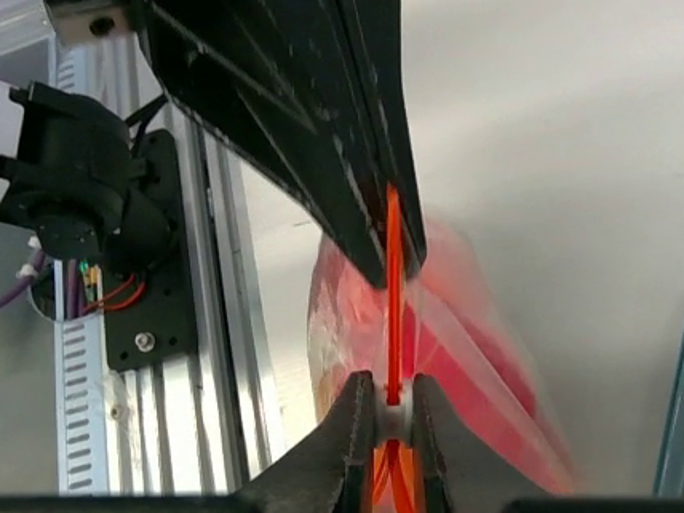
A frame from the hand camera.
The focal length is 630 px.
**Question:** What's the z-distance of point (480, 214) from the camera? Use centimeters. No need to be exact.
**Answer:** 44 cm

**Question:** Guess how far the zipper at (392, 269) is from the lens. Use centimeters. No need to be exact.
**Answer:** 13 cm

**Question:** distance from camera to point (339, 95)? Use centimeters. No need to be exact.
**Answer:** 13 cm

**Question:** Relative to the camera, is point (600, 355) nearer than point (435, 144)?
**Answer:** Yes

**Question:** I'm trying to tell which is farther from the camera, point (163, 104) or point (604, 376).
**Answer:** Point (163, 104)

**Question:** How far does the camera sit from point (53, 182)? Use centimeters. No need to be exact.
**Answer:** 38 cm

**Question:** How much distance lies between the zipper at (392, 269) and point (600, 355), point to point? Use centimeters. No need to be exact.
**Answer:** 30 cm

